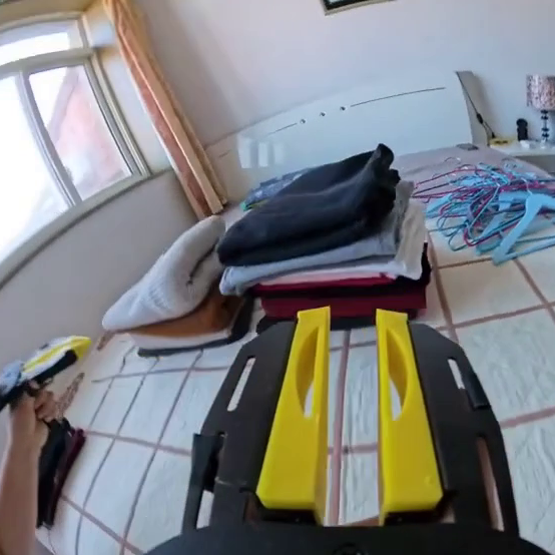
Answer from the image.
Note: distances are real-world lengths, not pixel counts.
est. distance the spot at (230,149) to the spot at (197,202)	21 inches.
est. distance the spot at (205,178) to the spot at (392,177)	73 inches.
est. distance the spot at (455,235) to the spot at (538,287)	12 inches.
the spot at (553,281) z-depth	15 inches.
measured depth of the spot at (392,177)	18 inches.
